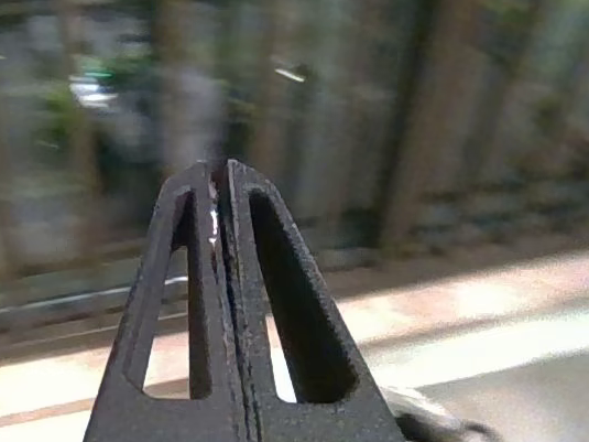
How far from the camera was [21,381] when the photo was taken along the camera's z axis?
1131mm

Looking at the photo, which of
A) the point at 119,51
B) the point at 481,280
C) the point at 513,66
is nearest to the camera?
the point at 119,51

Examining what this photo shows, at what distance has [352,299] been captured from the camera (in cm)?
133.4

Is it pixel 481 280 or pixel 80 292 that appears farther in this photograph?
pixel 481 280

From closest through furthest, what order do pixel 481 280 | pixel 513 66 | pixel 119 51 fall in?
pixel 119 51 < pixel 513 66 < pixel 481 280

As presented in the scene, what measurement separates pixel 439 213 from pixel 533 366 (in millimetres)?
483

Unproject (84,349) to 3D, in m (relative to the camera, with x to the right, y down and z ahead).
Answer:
(-0.361, 0.221, 1.190)

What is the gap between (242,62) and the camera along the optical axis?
37.85 inches

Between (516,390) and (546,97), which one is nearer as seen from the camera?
(546,97)

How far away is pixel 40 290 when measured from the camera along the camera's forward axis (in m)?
1.11

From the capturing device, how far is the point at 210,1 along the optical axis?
0.88 m

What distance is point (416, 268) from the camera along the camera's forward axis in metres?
1.39

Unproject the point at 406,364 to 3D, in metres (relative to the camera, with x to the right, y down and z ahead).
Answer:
(0.206, 0.276, 1.458)

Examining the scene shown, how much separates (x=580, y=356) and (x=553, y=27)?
810mm

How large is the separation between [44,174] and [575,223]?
1036 millimetres

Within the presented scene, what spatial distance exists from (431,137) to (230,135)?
331mm

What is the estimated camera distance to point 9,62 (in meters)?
0.82

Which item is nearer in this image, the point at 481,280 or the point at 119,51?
the point at 119,51

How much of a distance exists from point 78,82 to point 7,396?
1.822ft

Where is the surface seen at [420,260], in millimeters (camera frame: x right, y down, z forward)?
(221, 72, 1400)

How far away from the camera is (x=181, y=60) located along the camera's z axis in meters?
0.92

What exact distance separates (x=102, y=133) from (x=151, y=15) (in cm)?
18.2

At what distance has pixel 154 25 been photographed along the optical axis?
0.86m
